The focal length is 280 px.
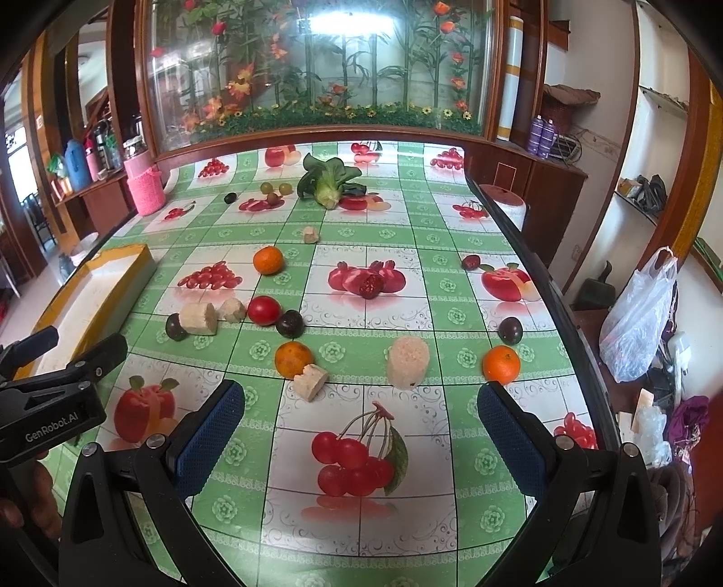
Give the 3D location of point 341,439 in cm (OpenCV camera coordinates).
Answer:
(-1.3, 10.3, 19.0)

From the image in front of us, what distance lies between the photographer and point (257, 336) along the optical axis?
0.847 feet

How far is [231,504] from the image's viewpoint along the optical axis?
146 mm

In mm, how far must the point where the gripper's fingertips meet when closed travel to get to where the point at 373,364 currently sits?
113

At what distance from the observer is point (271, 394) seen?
21.4 centimetres

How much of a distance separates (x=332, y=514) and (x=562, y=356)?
0.267 meters

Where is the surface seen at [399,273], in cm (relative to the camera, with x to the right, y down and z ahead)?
(4.7, -3.3, 32.7)

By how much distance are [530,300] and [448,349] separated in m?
0.143

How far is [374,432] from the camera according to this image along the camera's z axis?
0.635 ft

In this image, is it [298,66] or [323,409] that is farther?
[298,66]

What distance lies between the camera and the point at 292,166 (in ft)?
1.876

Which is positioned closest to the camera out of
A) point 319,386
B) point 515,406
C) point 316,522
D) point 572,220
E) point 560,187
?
point 515,406

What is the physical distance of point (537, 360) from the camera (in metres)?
0.237

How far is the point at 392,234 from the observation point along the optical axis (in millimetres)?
388

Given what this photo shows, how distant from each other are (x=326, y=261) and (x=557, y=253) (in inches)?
65.95

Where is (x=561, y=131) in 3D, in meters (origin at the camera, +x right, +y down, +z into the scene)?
(1.092, -0.922, 0.988)

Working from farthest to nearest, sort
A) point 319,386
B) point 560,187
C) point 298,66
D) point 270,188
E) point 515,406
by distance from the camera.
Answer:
1. point 560,187
2. point 298,66
3. point 270,188
4. point 319,386
5. point 515,406

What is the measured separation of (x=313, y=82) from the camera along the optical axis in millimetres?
1008

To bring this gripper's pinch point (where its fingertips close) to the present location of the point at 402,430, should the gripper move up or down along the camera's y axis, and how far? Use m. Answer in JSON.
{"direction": "down", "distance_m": 0.063}

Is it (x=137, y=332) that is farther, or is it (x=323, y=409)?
(x=137, y=332)

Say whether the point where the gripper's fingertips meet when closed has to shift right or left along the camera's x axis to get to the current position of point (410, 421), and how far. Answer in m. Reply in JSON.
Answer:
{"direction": "right", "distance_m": 0.039}

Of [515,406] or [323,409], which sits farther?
[323,409]

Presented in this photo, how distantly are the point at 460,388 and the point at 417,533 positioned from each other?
0.127 metres

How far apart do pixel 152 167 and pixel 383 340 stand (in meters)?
0.605

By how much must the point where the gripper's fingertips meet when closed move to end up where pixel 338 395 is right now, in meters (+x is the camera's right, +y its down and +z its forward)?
(-0.018, 0.040, 0.088)

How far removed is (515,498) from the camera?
0.146 metres

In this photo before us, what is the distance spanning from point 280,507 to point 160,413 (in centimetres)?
13.7
